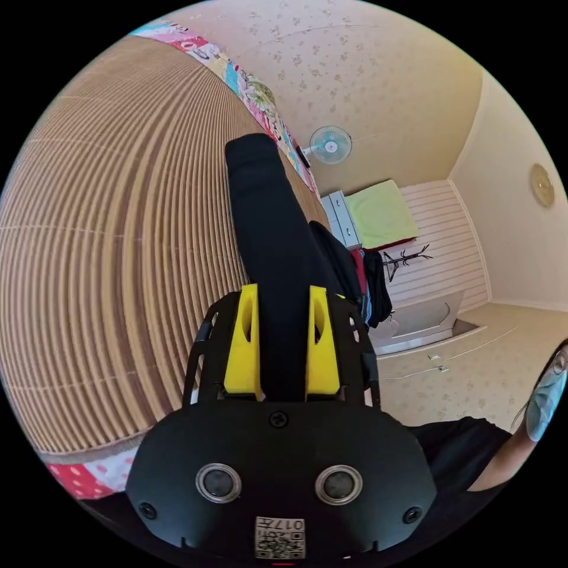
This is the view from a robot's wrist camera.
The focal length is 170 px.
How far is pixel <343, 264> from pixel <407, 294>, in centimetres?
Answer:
About 218.7 cm.
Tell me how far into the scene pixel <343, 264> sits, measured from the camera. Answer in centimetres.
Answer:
The depth is 59.9 cm.
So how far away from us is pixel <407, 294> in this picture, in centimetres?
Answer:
Pixel <407, 294> sits about 209.4 cm away.
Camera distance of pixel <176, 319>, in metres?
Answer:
The camera is 0.139 m from pixel <176, 319>.
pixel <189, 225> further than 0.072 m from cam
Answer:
Yes
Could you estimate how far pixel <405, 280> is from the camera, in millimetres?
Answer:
Roughly 2105 mm from the viewpoint.
